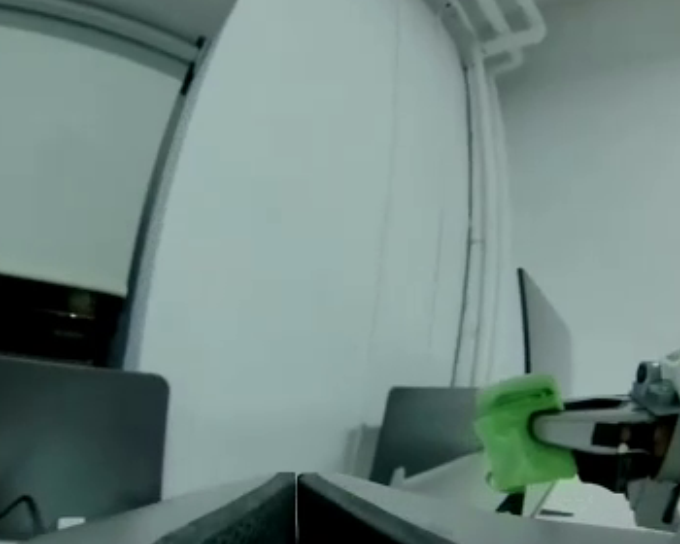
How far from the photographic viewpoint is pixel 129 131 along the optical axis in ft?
1.691

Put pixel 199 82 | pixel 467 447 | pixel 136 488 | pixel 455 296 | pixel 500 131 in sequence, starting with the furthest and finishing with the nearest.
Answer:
pixel 500 131, pixel 455 296, pixel 467 447, pixel 199 82, pixel 136 488

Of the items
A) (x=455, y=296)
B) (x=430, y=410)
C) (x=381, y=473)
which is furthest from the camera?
(x=455, y=296)

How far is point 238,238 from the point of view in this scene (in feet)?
1.651

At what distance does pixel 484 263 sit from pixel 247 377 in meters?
0.995

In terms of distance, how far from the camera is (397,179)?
2.872 ft

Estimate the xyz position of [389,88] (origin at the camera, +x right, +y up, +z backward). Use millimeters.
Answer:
(169, 587, -904)

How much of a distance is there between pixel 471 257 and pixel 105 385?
124.0 cm

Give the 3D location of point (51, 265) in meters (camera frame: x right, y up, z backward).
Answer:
(-0.526, 0.039, -0.395)

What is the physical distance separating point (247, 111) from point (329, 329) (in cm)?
47.1

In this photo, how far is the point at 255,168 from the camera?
54.2cm

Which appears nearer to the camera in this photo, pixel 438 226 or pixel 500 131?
pixel 438 226

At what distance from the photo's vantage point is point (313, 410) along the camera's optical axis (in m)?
0.598

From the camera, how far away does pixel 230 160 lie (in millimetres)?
479

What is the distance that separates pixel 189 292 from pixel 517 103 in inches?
80.29

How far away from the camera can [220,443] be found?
1.431 ft

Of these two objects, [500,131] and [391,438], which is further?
[500,131]

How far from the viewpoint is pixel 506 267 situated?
4.187 ft

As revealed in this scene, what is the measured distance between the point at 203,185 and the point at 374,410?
2.222 feet

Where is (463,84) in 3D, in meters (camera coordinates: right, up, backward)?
(0.647, 0.973, -1.420)

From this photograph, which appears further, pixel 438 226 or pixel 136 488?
pixel 438 226

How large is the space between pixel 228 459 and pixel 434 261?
852 mm

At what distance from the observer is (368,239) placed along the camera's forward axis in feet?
2.490
